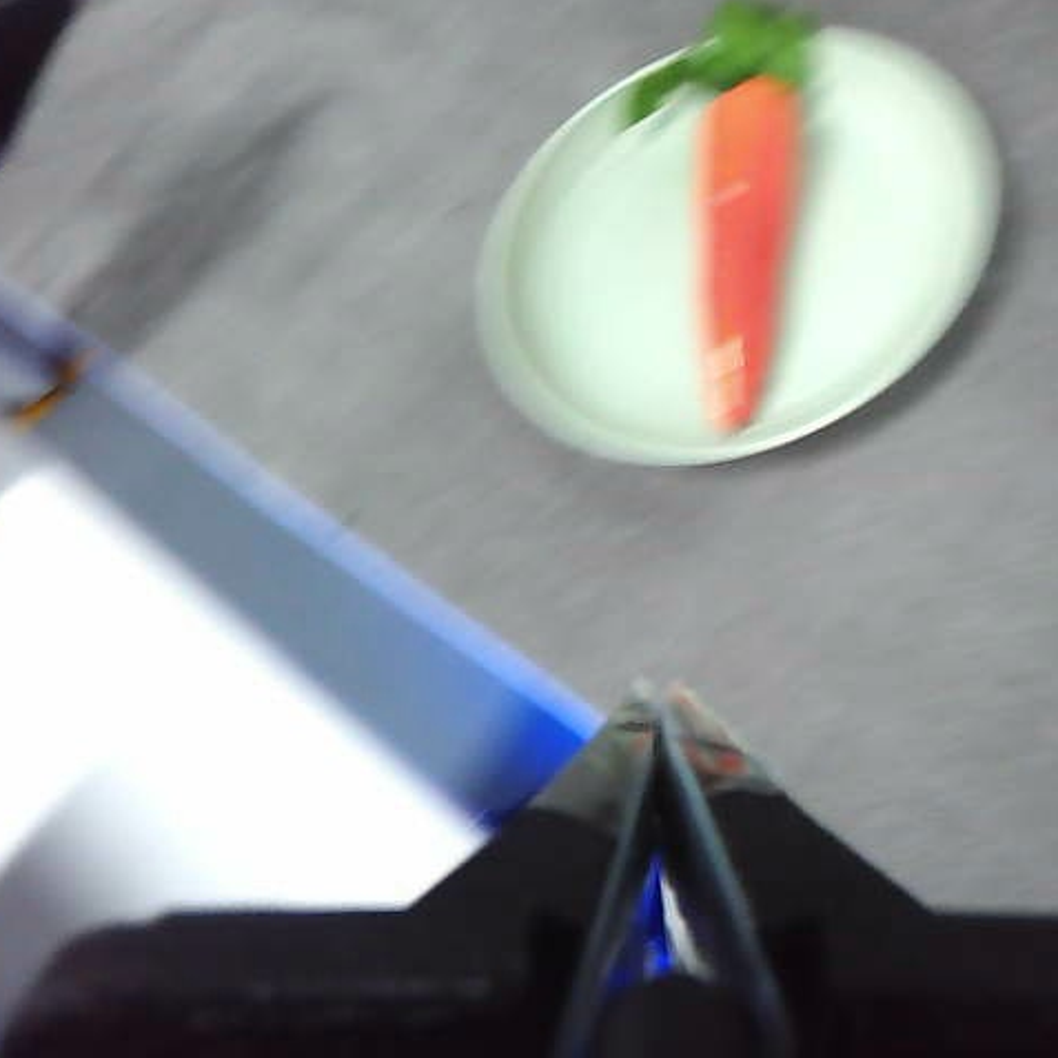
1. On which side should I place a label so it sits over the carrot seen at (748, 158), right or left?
right
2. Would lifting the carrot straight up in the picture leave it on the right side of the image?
yes
